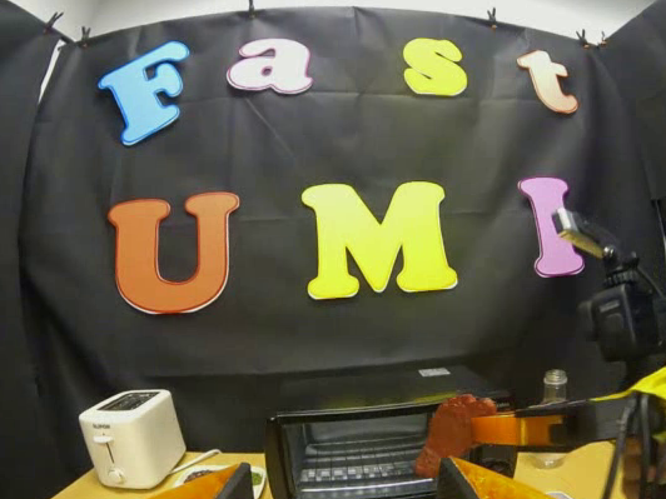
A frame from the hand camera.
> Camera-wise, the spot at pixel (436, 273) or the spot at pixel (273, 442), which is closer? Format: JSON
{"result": "spot at pixel (273, 442)"}
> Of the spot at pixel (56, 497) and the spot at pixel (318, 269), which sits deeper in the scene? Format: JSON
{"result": "spot at pixel (318, 269)"}
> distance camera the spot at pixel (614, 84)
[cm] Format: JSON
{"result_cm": 101.8}
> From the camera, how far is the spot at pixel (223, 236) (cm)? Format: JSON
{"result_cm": 82.6}
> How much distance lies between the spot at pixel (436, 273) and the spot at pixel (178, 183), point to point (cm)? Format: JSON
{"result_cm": 61.3}
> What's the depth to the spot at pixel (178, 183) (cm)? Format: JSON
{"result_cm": 84.8}
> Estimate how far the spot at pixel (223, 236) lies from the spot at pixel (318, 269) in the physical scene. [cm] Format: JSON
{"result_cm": 21.7}
